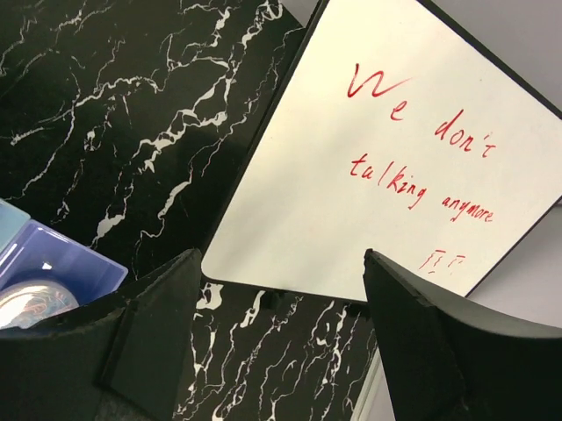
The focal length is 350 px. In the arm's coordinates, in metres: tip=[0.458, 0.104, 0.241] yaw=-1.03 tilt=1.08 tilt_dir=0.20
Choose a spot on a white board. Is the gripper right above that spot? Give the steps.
White board: at (301, 221)
Where the gripper would land: (162, 256)
Error right in the picture: about 0.111 m
Error up in the picture: about 0.033 m
Picture right, in the arm's axes = (cos(yaw), sin(yaw)) = (cos(-1.03), sin(-1.03)) = (0.515, -0.857)
Picture up, in the arm's axes = (-sin(yaw), cos(yaw)) = (0.857, 0.515)
Move = error right * picture right + error up * picture up = 0.111 * (0.515, -0.857) + 0.033 * (0.857, 0.515) = (0.085, -0.078) m
New position = tip + move = (0.458, 0.104) + (0.085, -0.078) = (0.543, 0.026) m
Length of the move = sqrt(0.085^2 + (-0.078)^2) = 0.115 m
Lined up (within 0.02 m)? 0.115 >= 0.02, so no
